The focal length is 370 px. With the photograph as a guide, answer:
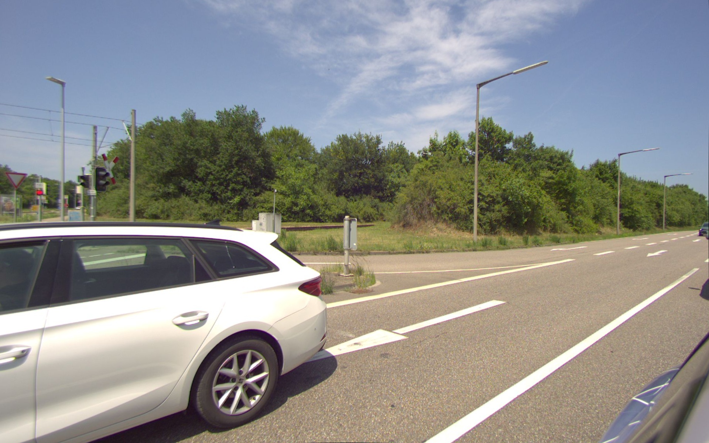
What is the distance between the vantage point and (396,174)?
57080 mm

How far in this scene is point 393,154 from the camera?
201 feet

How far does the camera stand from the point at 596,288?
806 cm

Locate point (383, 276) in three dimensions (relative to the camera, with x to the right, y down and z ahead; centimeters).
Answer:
(87, 149, 958)

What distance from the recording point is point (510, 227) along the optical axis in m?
27.7

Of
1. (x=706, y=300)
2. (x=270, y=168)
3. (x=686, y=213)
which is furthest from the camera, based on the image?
(x=686, y=213)

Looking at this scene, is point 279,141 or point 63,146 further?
point 279,141

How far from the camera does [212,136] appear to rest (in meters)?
41.7

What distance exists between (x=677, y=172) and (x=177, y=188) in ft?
241

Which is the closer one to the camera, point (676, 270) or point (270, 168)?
point (676, 270)

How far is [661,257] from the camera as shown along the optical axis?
49.8 ft

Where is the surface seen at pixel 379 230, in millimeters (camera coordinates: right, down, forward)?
(2439, 1010, 30077)

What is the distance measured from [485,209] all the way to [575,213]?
50.6ft

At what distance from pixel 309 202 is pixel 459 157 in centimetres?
1825

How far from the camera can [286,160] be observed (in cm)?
4872

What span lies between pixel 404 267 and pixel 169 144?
41188 mm

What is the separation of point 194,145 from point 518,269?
130 ft

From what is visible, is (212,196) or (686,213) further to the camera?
(686,213)

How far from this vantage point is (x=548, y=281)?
357 inches

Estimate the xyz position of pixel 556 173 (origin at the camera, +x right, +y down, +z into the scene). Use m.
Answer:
(22.67, -4.64, 40.15)

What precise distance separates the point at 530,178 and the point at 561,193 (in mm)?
6981

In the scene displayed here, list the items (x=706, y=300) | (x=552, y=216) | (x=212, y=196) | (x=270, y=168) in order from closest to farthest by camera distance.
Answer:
(x=706, y=300) < (x=552, y=216) < (x=212, y=196) < (x=270, y=168)

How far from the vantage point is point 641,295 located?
733 centimetres
